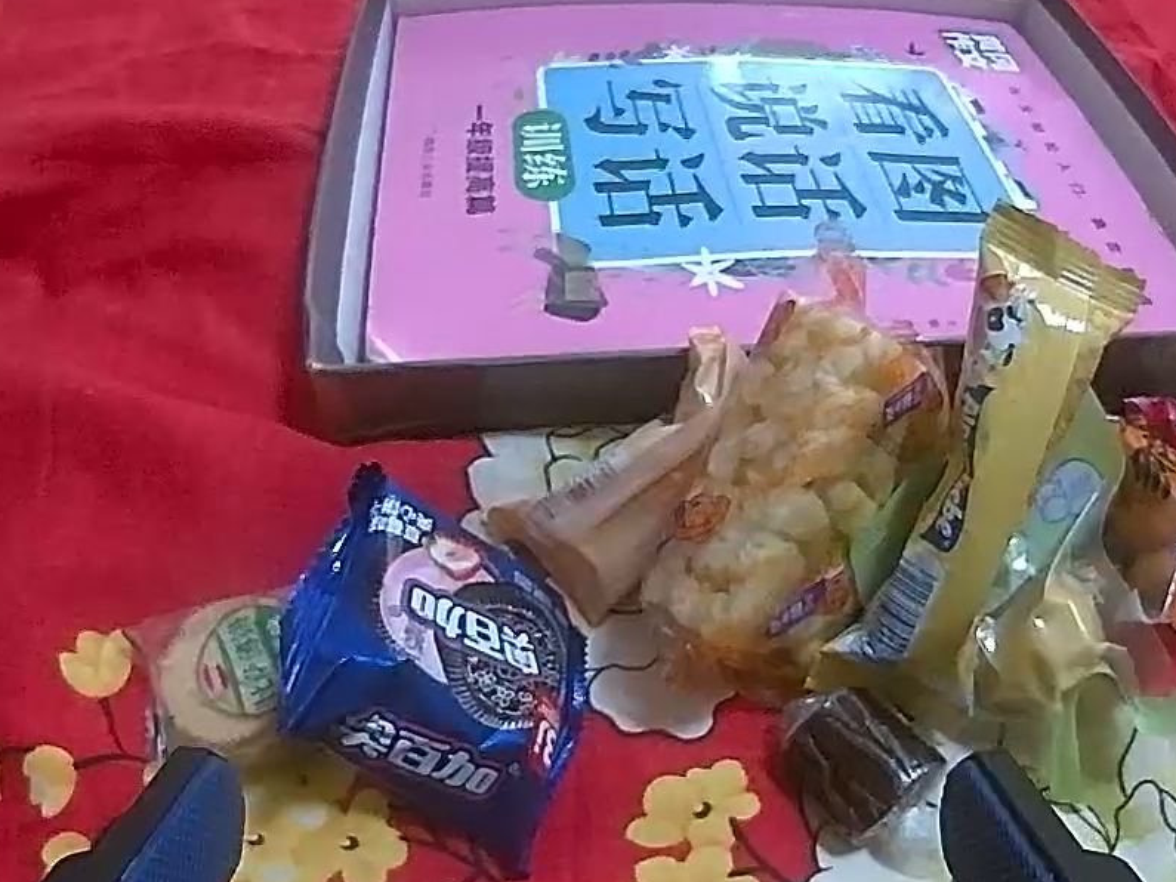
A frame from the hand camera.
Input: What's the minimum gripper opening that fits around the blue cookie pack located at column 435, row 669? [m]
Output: 0.068 m
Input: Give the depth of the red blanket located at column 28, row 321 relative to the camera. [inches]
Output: 10.2 in
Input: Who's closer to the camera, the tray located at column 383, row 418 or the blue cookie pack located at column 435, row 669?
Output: the blue cookie pack
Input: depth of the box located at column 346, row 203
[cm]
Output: 26.3 cm
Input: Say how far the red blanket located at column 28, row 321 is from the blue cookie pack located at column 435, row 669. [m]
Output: 0.207 m
